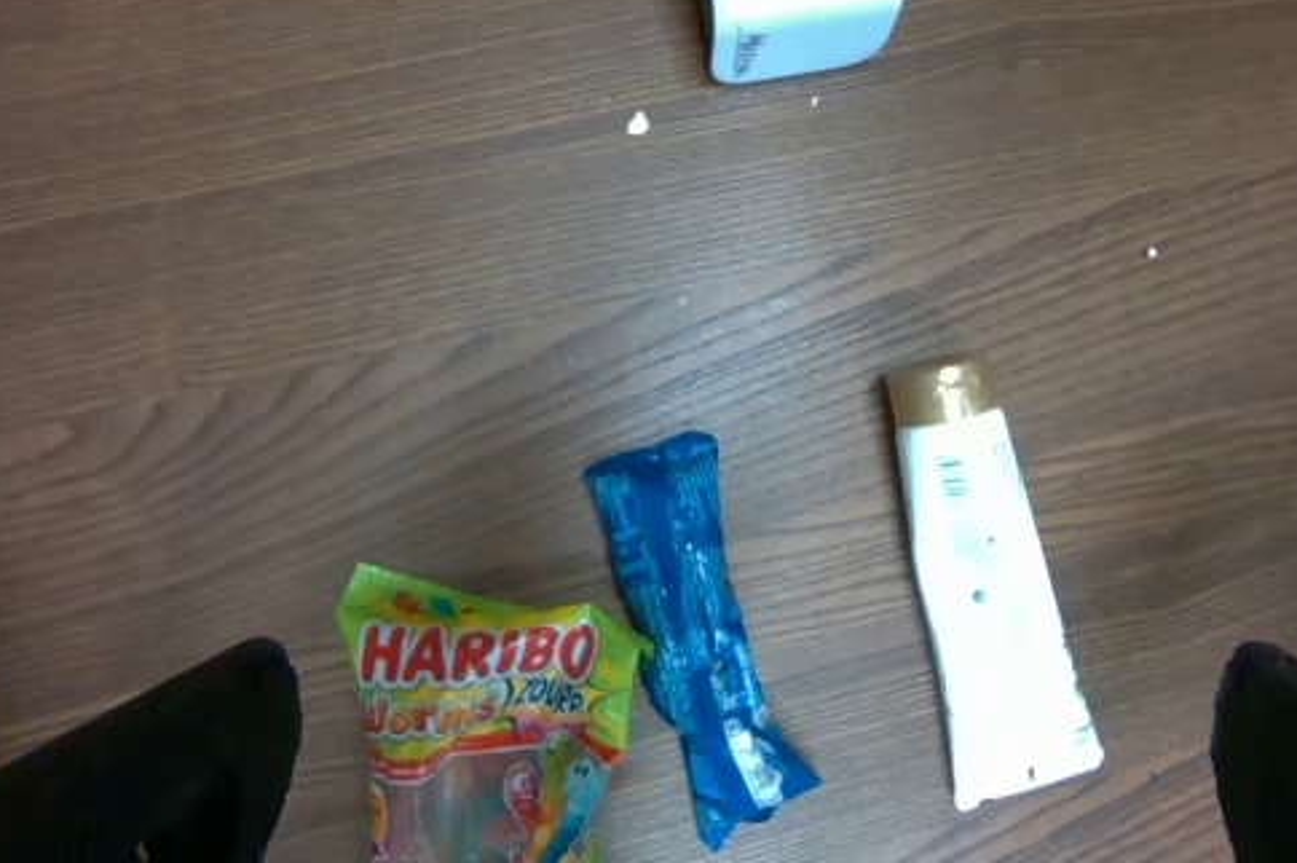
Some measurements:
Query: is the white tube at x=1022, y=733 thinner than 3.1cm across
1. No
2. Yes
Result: 1.
